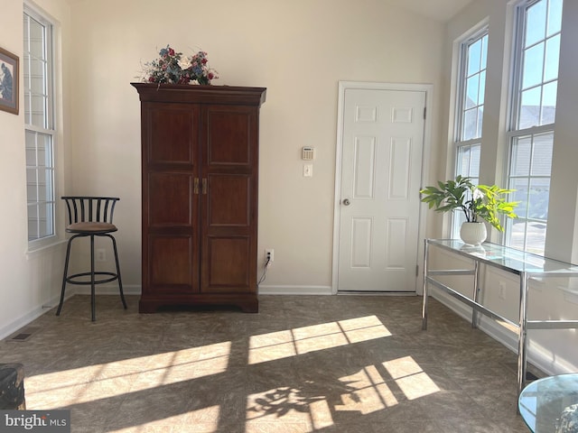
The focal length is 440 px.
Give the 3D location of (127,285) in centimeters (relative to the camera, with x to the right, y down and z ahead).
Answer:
(-162, 69, 439)

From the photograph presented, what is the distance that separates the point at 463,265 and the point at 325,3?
112 inches

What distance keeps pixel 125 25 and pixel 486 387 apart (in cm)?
426

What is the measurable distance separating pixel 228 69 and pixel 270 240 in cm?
174

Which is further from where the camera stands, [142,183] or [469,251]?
[142,183]

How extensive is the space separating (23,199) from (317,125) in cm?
267

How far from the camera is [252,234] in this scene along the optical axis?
12.6ft

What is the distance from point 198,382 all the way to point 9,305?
1.71 metres

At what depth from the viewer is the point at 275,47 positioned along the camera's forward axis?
431cm

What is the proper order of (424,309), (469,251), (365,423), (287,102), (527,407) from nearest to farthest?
(527,407), (365,423), (469,251), (424,309), (287,102)

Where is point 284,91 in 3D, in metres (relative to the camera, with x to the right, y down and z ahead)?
(-0.05, -1.24, 4.34)

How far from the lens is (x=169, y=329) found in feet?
11.2

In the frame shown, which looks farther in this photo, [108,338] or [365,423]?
[108,338]

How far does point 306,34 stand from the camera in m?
4.33

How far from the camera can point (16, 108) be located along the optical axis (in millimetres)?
3229

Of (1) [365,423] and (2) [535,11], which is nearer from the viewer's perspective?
(1) [365,423]

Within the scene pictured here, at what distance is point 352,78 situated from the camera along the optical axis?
439cm

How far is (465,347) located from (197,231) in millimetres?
2313

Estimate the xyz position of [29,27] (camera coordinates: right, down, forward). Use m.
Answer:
(-2.15, -1.56, 3.61)

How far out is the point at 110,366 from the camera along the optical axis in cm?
270

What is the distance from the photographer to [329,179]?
14.6 feet

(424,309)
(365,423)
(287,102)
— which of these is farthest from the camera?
(287,102)

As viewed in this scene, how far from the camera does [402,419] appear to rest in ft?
7.16
